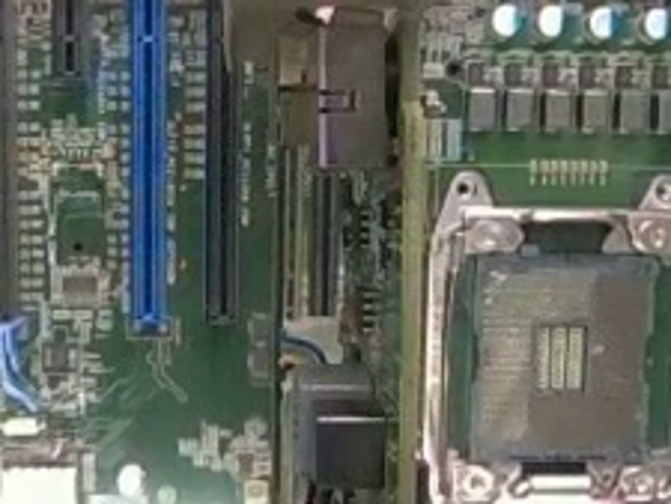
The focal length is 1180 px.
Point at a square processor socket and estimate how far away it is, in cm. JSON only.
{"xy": [559, 326], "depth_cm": 32.9}
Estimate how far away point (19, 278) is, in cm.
32.4
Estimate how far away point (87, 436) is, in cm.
33.0
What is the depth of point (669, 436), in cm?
33.4
